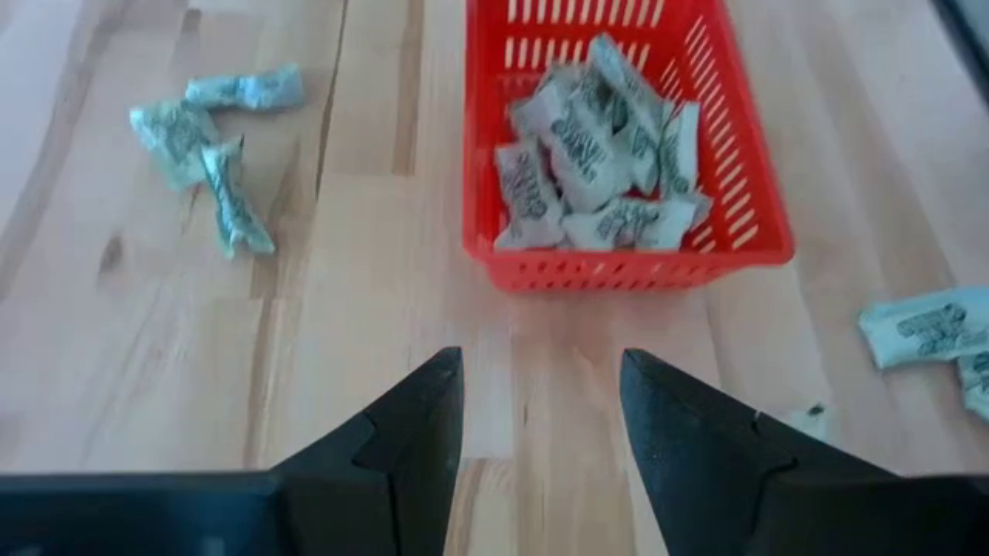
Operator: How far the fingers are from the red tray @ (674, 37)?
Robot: 8.5 inches
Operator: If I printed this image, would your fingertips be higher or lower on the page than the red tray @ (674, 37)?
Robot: Lower
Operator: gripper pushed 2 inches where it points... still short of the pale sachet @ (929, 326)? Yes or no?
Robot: Yes
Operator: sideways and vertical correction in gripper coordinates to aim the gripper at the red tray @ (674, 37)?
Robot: 3.1 inches right, 3.4 inches up
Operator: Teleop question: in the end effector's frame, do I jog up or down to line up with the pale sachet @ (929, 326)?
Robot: Down
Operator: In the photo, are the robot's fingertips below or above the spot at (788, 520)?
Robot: Above
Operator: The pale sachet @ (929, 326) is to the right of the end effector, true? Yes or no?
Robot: Yes
